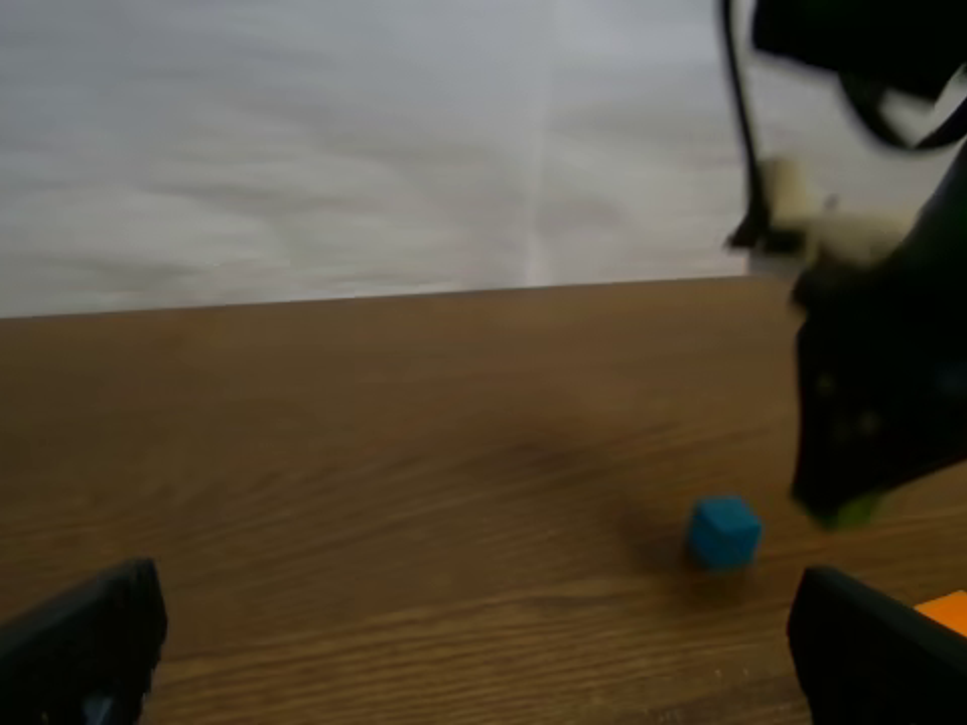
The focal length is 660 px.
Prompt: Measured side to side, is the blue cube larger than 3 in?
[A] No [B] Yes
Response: A

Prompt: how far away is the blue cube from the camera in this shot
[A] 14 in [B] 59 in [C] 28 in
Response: A

